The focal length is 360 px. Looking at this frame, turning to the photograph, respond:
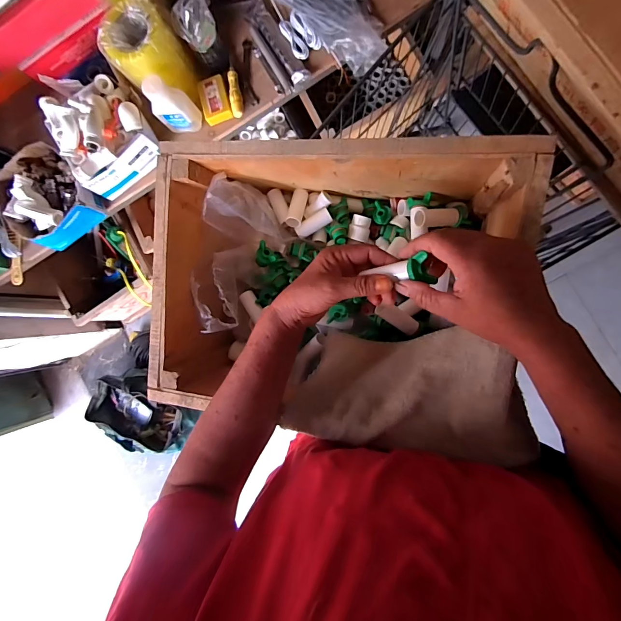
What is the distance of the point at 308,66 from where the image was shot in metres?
0.836

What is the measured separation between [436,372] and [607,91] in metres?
0.287

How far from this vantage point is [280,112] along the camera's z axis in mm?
1162

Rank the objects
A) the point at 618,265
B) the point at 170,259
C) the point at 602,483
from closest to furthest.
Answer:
the point at 602,483 → the point at 170,259 → the point at 618,265

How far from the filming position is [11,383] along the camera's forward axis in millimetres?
1414

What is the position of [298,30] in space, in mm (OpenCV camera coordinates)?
(-28, -653, 829)

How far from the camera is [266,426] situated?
38.6cm

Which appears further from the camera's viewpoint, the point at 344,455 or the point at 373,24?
the point at 373,24

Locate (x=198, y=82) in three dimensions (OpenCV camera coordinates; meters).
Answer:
(-0.267, -0.543, 0.848)

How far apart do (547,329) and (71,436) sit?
197.6cm

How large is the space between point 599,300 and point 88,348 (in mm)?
2108

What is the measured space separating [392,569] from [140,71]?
0.937m

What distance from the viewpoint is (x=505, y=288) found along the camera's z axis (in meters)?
0.278

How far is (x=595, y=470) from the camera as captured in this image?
28.2 centimetres

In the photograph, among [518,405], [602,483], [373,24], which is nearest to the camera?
[602,483]

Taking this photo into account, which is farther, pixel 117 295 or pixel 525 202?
pixel 117 295

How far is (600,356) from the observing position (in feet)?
4.130

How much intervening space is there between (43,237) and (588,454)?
1.063 metres

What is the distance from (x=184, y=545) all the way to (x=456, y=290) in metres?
0.297

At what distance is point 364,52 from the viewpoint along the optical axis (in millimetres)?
804

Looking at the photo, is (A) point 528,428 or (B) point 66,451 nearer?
(A) point 528,428

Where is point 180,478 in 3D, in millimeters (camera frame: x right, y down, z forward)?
(-129, 167, 353)

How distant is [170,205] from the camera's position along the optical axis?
421 mm
